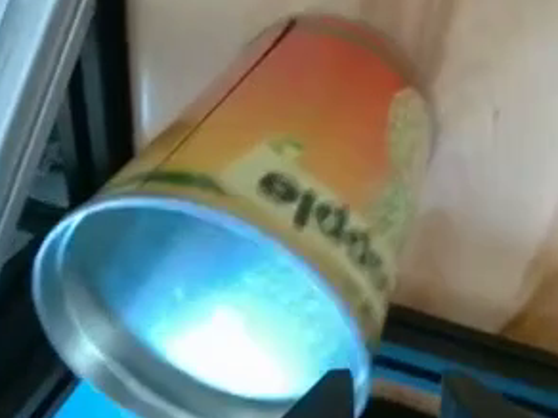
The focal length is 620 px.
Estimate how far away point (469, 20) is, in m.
0.16
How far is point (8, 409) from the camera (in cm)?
17.5
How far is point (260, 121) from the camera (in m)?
0.12
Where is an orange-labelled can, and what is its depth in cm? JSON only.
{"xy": [255, 199], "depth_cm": 10.4}
